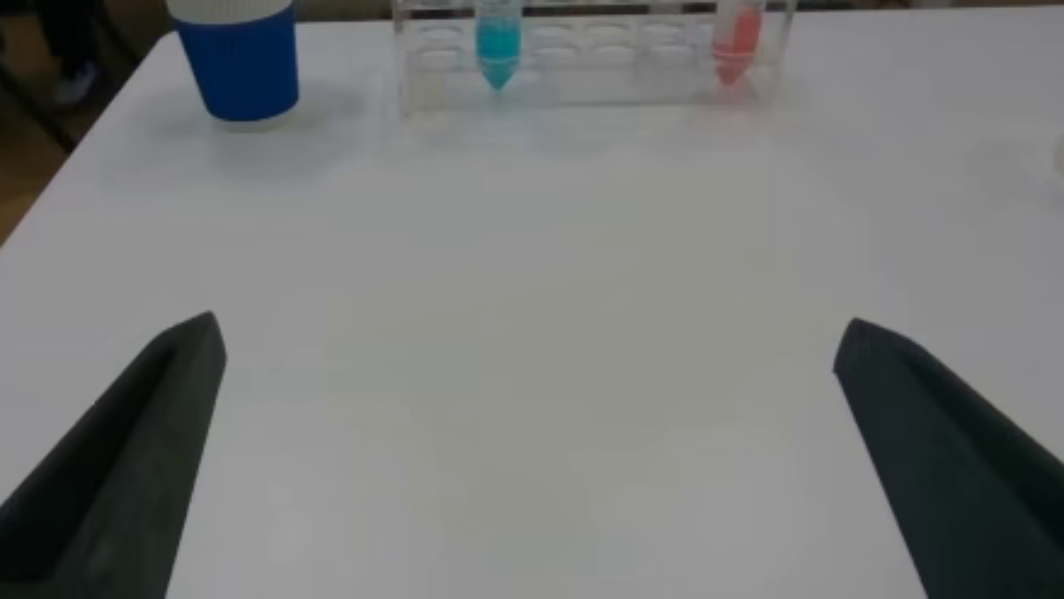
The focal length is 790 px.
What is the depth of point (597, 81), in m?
0.51
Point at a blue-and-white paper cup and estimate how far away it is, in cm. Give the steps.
Location: (253, 64)
Opposite edges: (181, 36), (294, 31)
Span in pixels = sqrt((294 - 181)**2 + (36 - 31)**2) = 113 px
Physical span ~ 6.4 cm
Depth = focal length * physical span / span in pixels = 790 * 6.4 / 113 = 44.7 cm
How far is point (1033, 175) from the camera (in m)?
0.43
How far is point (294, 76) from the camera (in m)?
0.49
